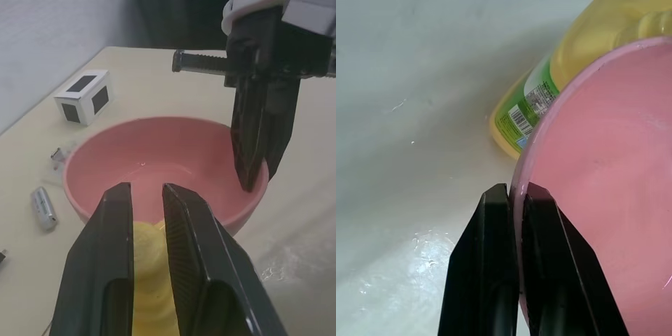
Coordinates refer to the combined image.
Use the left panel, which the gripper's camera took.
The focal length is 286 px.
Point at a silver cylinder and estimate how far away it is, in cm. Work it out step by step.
Location: (44, 207)
Endpoints: (34, 213), (53, 206)
Size in the image = √((53 − 34)² + (213 − 206)²) = 20 px
Actual size ≈ 2.8 cm
Depth = focal length × actual size / size in the image = 286 × 2.8 / 20 = 40.0 cm
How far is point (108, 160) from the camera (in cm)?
25.5
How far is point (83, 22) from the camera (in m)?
0.753
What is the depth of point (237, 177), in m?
0.208
